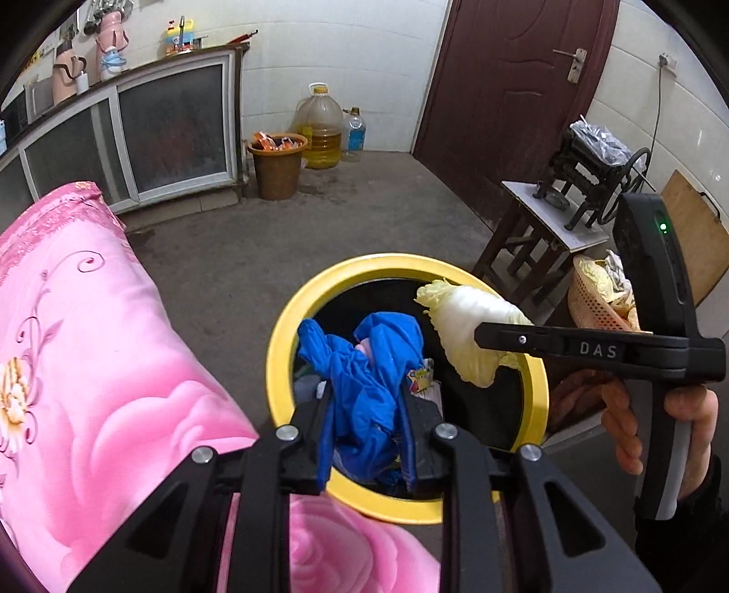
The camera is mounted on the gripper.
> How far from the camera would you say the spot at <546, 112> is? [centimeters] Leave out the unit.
77.7
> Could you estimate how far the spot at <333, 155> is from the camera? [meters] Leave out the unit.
1.423
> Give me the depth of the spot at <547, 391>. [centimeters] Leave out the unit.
23.0
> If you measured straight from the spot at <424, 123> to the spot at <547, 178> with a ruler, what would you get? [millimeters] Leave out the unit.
1269
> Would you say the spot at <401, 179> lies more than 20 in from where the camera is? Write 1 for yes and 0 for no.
1
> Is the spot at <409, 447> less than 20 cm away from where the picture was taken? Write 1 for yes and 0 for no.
1
